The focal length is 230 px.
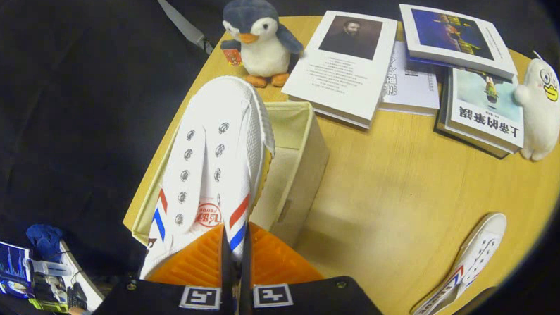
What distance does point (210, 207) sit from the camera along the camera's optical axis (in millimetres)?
141

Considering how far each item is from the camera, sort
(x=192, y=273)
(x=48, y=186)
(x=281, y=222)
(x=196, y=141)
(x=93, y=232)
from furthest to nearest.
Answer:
(x=93, y=232)
(x=48, y=186)
(x=281, y=222)
(x=196, y=141)
(x=192, y=273)

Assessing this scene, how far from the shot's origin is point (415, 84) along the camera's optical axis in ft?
1.184

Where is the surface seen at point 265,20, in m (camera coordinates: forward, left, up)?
(0.327, 0.015, 0.263)

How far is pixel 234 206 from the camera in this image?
0.125m

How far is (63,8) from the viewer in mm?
347

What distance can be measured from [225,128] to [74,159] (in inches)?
35.59

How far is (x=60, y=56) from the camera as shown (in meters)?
0.446

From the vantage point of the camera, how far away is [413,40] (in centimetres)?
31.0

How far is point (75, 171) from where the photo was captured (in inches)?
25.90

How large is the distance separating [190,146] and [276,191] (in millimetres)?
273

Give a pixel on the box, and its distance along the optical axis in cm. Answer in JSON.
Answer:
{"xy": [296, 167], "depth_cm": 24.2}

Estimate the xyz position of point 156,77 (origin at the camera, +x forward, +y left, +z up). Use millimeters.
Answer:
(864, 541, 407)

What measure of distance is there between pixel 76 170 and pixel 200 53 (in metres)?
0.904

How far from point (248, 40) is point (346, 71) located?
0.188 meters

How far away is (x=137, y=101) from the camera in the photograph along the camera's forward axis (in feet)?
2.705

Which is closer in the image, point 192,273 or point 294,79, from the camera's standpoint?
point 192,273

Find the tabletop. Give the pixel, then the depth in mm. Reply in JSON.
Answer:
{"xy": [398, 182], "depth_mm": 358}

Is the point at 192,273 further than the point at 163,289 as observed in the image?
Yes
